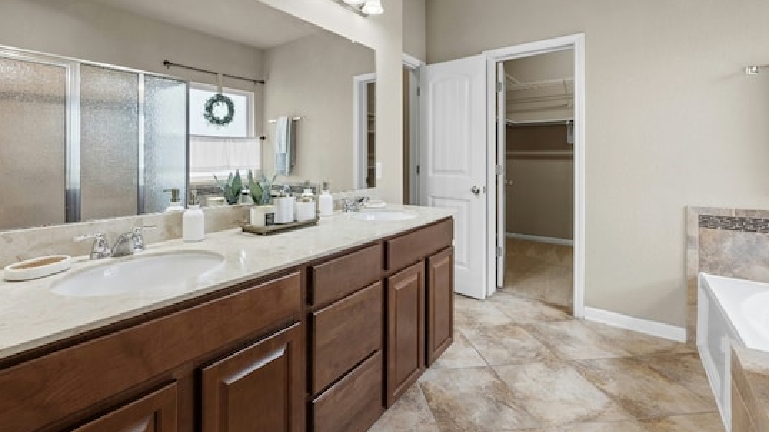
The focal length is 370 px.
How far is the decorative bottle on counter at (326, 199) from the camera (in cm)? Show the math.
Edge pixels: (325, 181), (325, 216)
Physical span: about 19.2 cm
Span in the image = 216 - 181 = 35 px
Distance = focal length * physical span / span in the image = 370 * 19.2 / 35 = 203.0 cm
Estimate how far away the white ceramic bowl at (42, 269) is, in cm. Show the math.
Edge pixels: (3, 276), (72, 260)
Physical span: about 19.5 cm
Span in the image = sqrt((72 - 3)^2 + (276 - 260)^2) = 71 px
Distance = focal length * physical span / span in the image = 370 * 19.5 / 71 = 101.6 cm
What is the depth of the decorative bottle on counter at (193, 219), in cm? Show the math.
Edge pixels: (193, 190), (193, 241)
Physical span: about 19.7 cm
Span in the image = 241 - 190 = 51 px
Distance = focal length * physical span / span in the image = 370 * 19.7 / 51 = 142.9 cm
